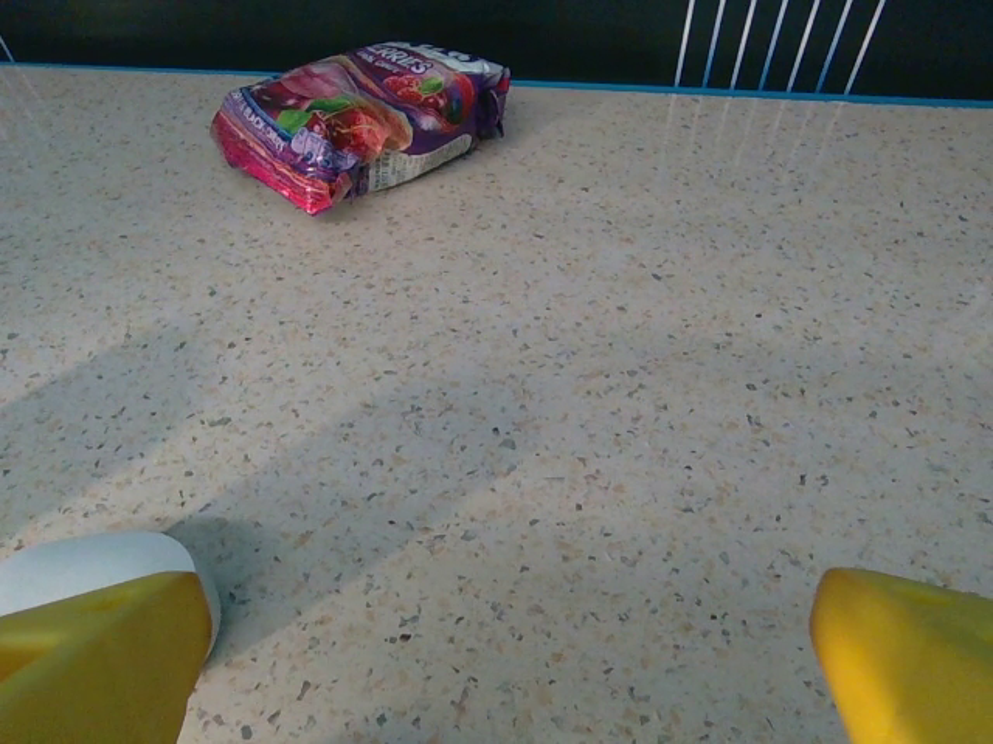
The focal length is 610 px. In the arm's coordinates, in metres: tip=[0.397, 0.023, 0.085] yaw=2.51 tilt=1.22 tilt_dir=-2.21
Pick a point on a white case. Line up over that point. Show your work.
White case: pixel (78, 561)
Where the gripper would land: (507, 731)
Offset right in the picture ~ -0.106 m
Offset up in the picture ~ 0.031 m
Picture right, in the arm's axes = (cos(yaw), sin(yaw)) = (cos(2.51), sin(2.51)) = (-0.807, 0.590)
Picture up, in the arm's axes = (-sin(yaw), cos(yaw)) = (-0.590, -0.807)
Move = offset right * picture right + offset up * picture up = -0.106 * (-0.807, 0.590) + 0.031 * (-0.590, -0.807) = (0.067, -0.088) m
New position = tip + move = (0.397, 0.023) + (0.067, -0.088) = (0.464, -0.065) m
Length of the move = sqrt(0.067**2 + (-0.088)**2) = 0.111 m
Already lined up (within 0.02 m)? 0.111 >= 0.02, so no
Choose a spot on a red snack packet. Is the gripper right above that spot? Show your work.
Red snack packet: pixel (365, 124)
Where the gripper would land: (507, 731)
Offset right in the picture ~ -0.060 m
Offset up in the picture ~ 0.235 m
Picture right, in the arm's axes = (cos(yaw), sin(yaw)) = (cos(2.51), sin(2.51)) = (-0.807, 0.590)
Picture up, in the arm's axes = (-sin(yaw), cos(yaw)) = (-0.590, -0.807)
Move = offset right * picture right + offset up * picture up = -0.060 * (-0.807, 0.590) + 0.235 * (-0.590, -0.807) = (-0.090, -0.225) m
New position = tip + move = (0.397, 0.023) + (-0.090, -0.225) = (0.307, -0.202) m
Length of the move = sqrt((-0.090)**2 + (-0.225)**2) = 0.242 m
Lined up (within 0.02 m)? 0.242 >= 0.02, so no
